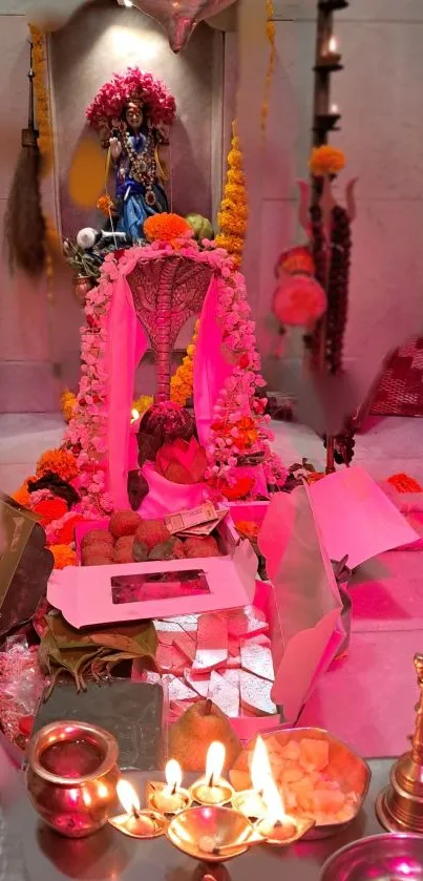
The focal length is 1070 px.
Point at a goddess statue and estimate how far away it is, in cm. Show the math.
Pixel: (134, 145)
Edge pixels: (132, 67), (141, 239)
Span in pixels = sqrt((141 - 132)**2 + (239 - 67)**2) = 172 px
Real span ~ 38.6 cm
Distance from the camera = focal length * real span / span in pixels = 1070 * 38.6 / 172 = 240.1 cm
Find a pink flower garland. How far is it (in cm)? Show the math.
Pixel: (228, 398)
Edge pixels: (51, 530), (232, 264)
Span in pixels = sqrt((232 - 51)**2 + (530 - 264)**2) = 322 px
Real span ~ 45.6 cm
Distance from the camera = focal length * real span / span in pixels = 1070 * 45.6 / 322 = 151.5 cm
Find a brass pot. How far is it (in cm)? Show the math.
Pixel: (70, 783)
Edge pixels: (69, 721), (76, 837)
Span in pixels = sqrt((76 - 69)**2 + (837 - 721)**2) = 116 px
Real span ~ 9.4 cm
Distance from the camera = focal length * real span / span in pixels = 1070 * 9.4 / 116 = 86.7 cm
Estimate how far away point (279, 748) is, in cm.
95.9
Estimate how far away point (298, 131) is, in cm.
68.2
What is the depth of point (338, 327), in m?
0.690
